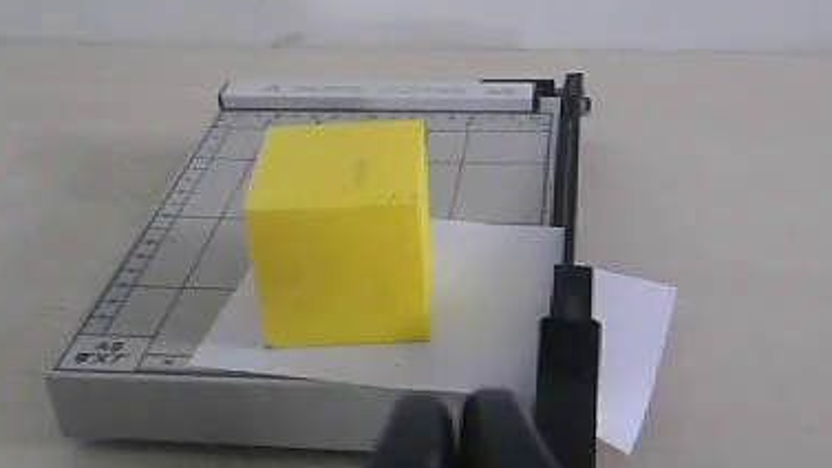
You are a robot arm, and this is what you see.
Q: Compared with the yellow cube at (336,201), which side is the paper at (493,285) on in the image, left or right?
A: Right
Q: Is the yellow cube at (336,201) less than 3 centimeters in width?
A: No
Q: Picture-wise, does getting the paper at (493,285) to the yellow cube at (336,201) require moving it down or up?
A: Up
